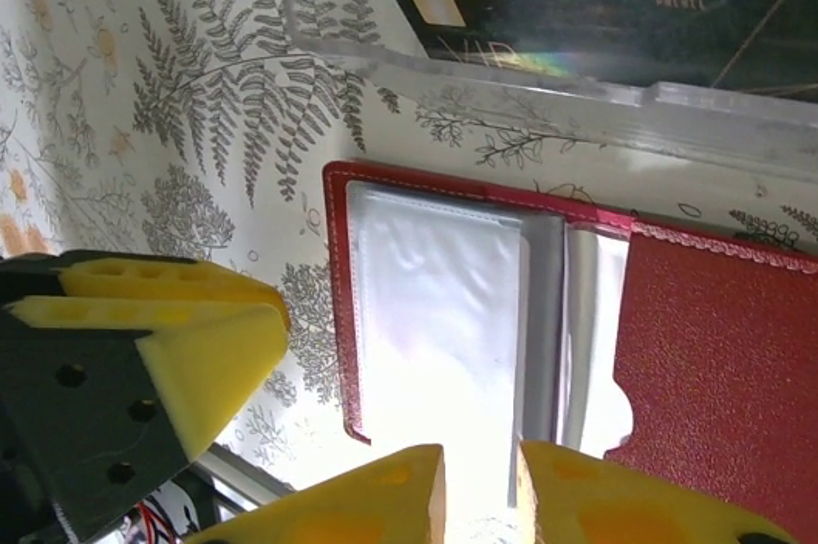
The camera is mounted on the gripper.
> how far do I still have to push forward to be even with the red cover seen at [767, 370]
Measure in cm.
Around 3.2 centimetres.
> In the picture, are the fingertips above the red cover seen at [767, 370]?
No.
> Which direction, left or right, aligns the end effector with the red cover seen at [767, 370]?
Right.
